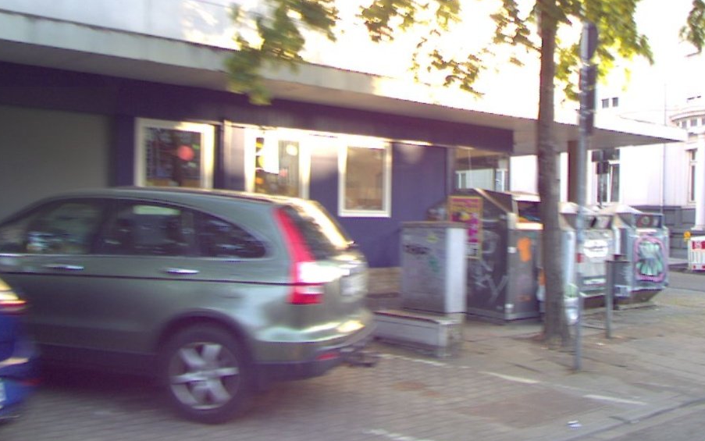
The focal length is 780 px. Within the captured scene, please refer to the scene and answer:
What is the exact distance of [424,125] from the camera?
14350 mm

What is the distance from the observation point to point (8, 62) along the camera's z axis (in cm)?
947

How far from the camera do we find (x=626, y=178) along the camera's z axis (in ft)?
103

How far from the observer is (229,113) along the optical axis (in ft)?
38.0

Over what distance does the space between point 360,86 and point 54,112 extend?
13.8 feet

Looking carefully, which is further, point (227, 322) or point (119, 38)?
point (119, 38)

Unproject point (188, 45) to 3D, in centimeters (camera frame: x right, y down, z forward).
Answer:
(-199, -204, 933)

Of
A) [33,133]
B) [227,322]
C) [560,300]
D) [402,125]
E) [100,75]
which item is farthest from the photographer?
[402,125]

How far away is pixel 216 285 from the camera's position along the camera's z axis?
18.2ft

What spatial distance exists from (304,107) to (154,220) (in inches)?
270

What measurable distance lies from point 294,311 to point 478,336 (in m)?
4.21

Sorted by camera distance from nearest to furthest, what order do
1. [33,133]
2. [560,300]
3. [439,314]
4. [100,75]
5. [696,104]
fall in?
1. [439,314]
2. [560,300]
3. [100,75]
4. [33,133]
5. [696,104]

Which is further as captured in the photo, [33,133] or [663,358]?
[33,133]

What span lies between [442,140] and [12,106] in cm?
781

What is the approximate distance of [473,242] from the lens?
1089 cm

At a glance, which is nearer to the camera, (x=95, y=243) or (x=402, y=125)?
(x=95, y=243)

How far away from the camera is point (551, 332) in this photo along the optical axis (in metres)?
9.26

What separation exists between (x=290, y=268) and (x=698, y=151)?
2829 centimetres

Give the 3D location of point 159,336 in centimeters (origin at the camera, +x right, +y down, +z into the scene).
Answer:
(-142, 82, 565)

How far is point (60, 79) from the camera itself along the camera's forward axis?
992 cm

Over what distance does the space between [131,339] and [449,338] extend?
3699mm

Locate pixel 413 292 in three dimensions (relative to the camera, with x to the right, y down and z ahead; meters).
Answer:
(0.70, 0.80, 9.02)

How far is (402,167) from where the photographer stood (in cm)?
1400
